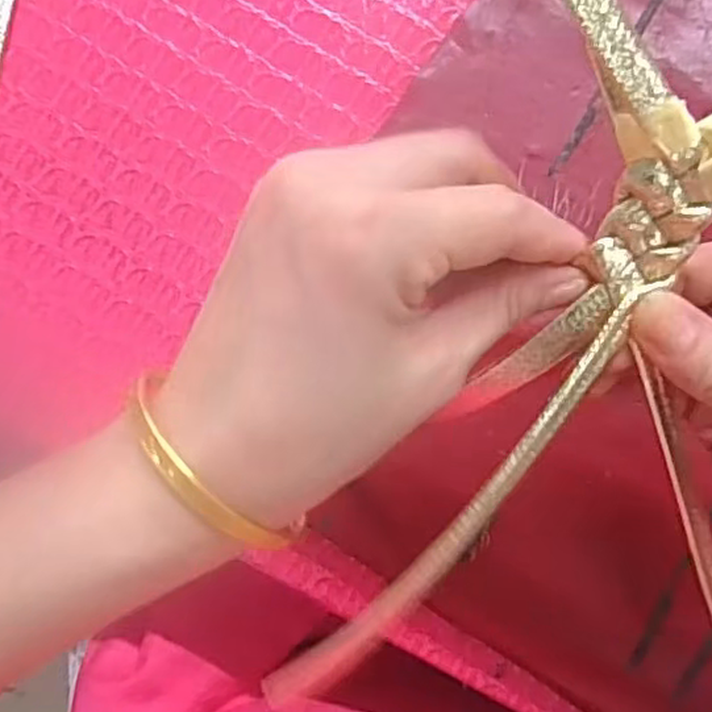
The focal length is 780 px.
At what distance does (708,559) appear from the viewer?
229 mm

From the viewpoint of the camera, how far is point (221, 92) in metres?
0.333

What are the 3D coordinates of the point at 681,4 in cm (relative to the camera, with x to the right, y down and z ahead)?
(13.3, -14.4, 29.9)

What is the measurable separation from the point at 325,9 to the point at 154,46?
74mm

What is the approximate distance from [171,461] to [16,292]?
20.2 centimetres

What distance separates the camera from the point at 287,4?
0.331 metres

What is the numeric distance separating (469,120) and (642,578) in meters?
0.189

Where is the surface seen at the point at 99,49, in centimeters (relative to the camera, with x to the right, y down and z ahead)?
(-10.7, -13.1, 33.6)

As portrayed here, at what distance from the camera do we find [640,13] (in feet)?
0.987

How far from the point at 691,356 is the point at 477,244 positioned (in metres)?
0.065

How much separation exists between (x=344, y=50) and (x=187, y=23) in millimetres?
68

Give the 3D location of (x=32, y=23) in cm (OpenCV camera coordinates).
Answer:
(-13.5, -14.2, 33.7)

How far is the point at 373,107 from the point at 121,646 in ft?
1.037

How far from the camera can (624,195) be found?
17.7cm

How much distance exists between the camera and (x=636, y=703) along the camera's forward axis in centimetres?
29.4

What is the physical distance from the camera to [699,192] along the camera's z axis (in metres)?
0.170

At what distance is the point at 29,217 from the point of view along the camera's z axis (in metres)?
0.338

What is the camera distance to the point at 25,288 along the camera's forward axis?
1.105ft
